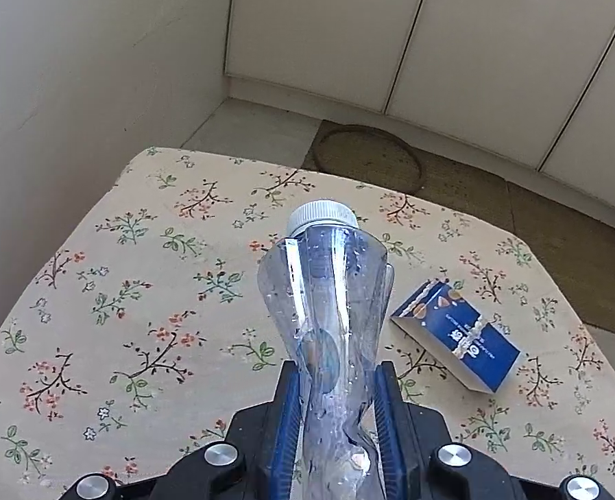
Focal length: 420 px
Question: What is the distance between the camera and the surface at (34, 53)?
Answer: 37.7 centimetres

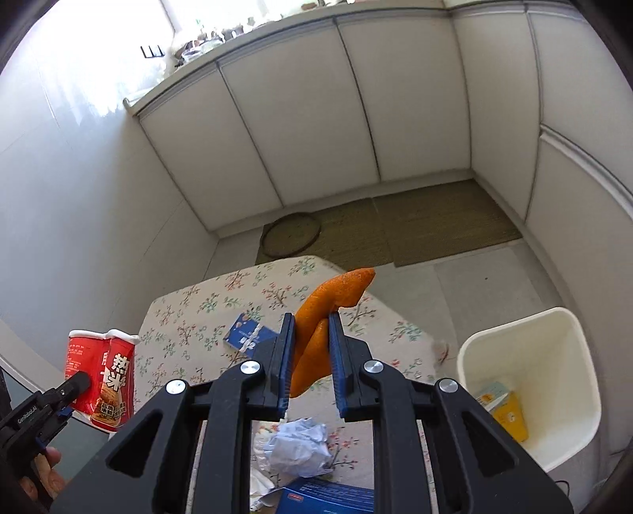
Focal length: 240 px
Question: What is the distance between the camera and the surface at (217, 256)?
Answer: 109.2 centimetres

